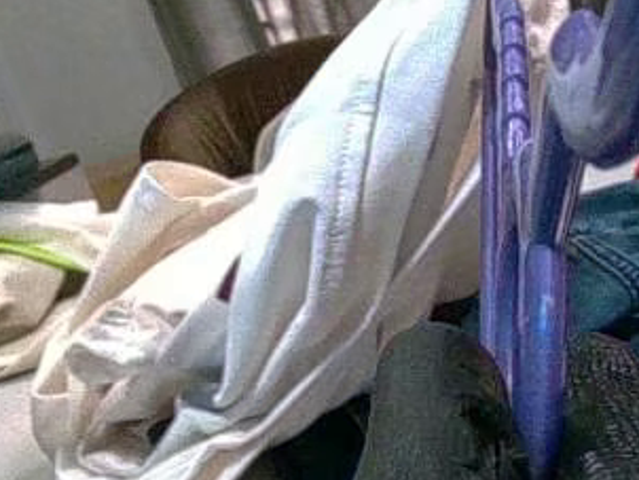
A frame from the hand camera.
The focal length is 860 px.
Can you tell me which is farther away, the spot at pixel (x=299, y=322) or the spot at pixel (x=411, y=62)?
spot at pixel (x=299, y=322)

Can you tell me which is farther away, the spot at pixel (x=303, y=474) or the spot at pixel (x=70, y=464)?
spot at pixel (x=70, y=464)

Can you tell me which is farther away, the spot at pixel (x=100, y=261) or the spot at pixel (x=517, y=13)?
spot at pixel (x=100, y=261)

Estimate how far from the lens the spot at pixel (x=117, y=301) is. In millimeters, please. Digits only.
385

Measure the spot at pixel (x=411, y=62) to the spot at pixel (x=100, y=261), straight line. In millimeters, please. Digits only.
235

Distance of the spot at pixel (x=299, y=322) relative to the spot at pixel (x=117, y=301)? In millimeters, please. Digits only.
137

